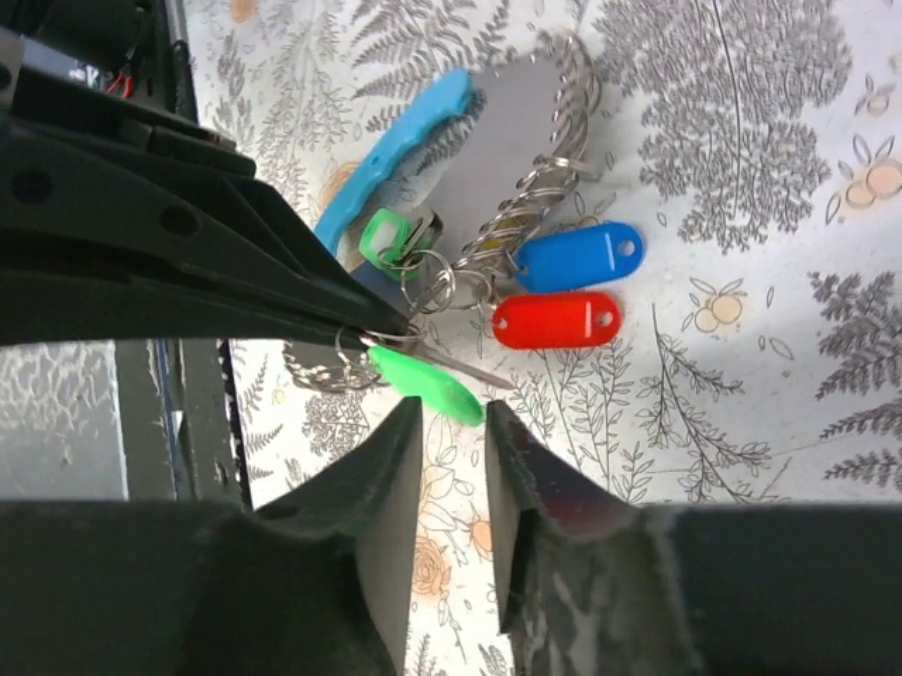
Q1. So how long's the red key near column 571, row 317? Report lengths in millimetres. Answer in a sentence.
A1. From one end to the other, the red key near column 571, row 317 is roughly 50 millimetres.

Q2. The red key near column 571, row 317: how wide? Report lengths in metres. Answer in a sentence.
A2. The breadth of the red key near column 571, row 317 is about 0.021 metres.

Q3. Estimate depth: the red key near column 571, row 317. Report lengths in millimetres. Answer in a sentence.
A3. From the viewpoint of this photo, the red key near column 571, row 317 is 209 millimetres away.

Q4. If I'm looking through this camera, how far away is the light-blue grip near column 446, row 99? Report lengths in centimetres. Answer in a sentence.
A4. The distance between the lens and the light-blue grip near column 446, row 99 is 25.0 centimetres.

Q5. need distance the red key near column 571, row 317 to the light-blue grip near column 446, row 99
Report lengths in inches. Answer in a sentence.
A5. In the real scene, the red key near column 571, row 317 and the light-blue grip near column 446, row 99 are separated by 4.7 inches, point to point.

